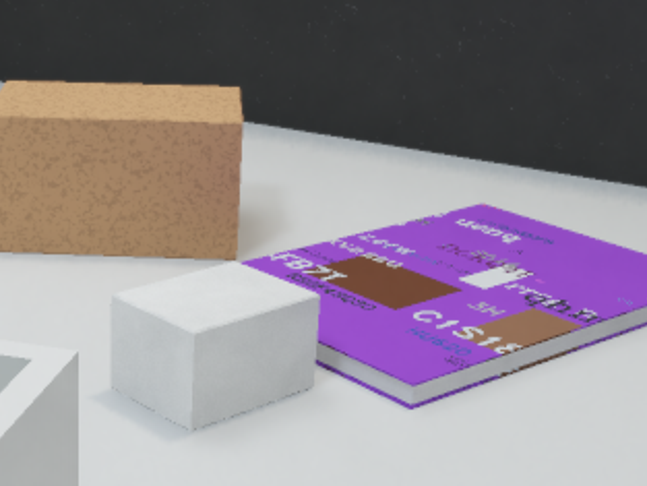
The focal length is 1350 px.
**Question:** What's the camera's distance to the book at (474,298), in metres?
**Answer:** Approx. 0.609 m

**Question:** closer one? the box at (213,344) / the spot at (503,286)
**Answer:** The box at (213,344)

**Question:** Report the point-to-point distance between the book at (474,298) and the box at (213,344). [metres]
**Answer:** Approx. 0.164 m

